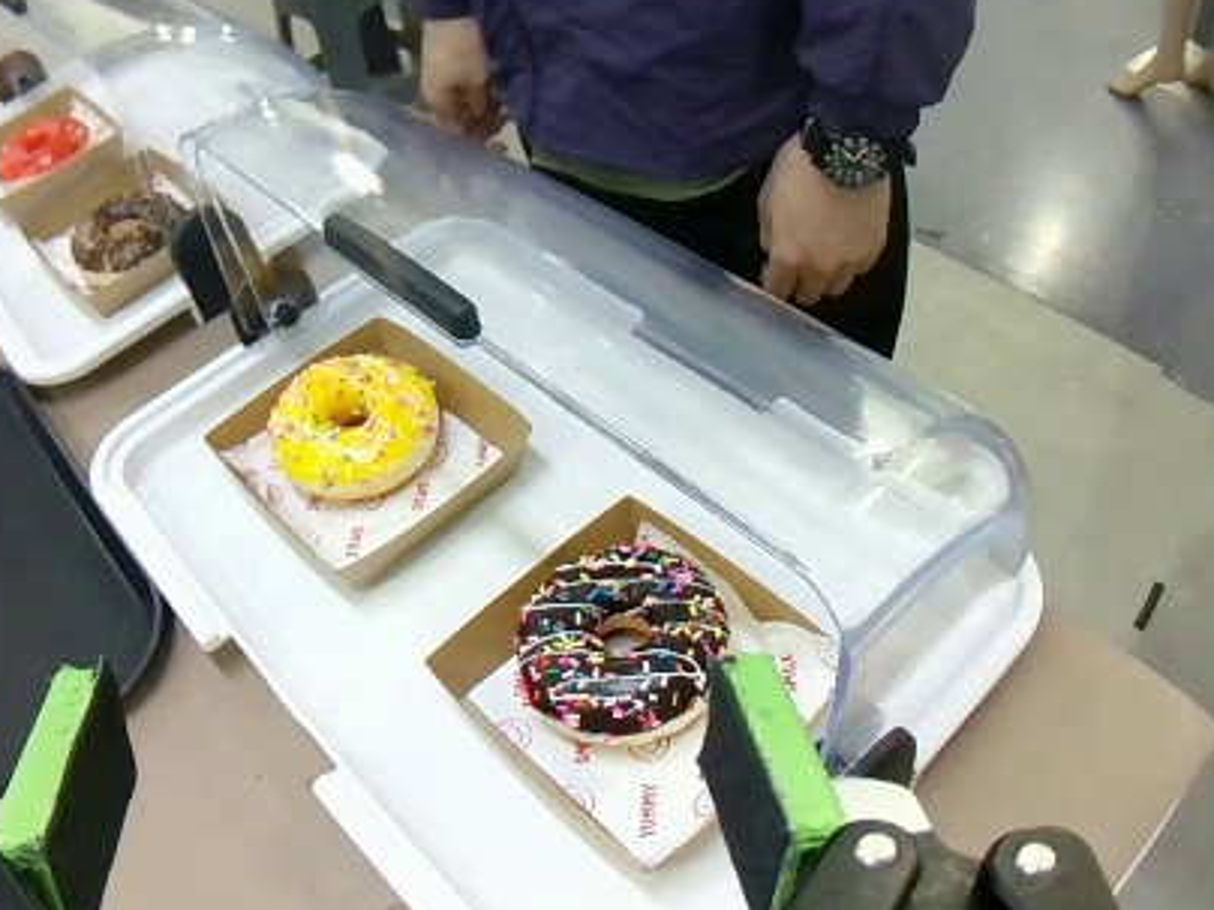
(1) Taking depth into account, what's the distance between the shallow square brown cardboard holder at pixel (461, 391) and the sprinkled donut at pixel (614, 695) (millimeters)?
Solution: roughly 218 mm
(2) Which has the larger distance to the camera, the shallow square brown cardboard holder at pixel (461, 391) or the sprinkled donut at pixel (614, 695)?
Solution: the shallow square brown cardboard holder
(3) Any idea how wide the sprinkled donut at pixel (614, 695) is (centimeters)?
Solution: roughly 9 cm
